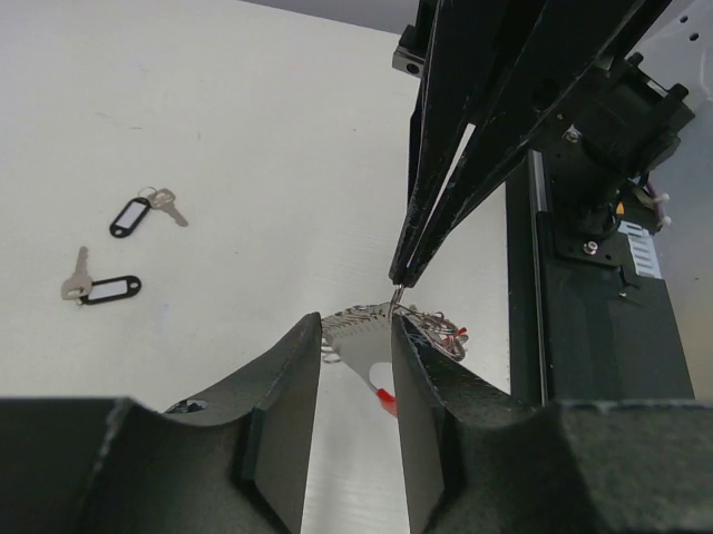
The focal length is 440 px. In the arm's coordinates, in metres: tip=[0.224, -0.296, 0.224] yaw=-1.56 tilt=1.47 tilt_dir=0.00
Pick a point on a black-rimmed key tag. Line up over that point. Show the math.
Black-rimmed key tag: at (119, 288)
Spot straight below the gripper: (319, 452)
Error right in the image ≈ -0.177 m
Error up in the image ≈ 0.124 m
Image right, in the arm's axes = (cos(yaw), sin(yaw)) = (cos(-1.56), sin(-1.56)) = (0.011, -1.000)
Image up, in the arm's axes = (-sin(yaw), cos(yaw)) = (1.000, 0.011)
Move = error right × image right + error up × image up = -0.177 × (0.011, -1.000) + 0.124 × (1.000, 0.011) = (0.122, 0.178) m
Target = tip + move = (0.224, -0.296) + (0.122, 0.178) = (0.346, -0.118) m
Distance to move = √(0.122² + 0.178²) = 0.216 m
Lined up before moving (within 0.02 m)? 0.216 ≥ 0.02, so no
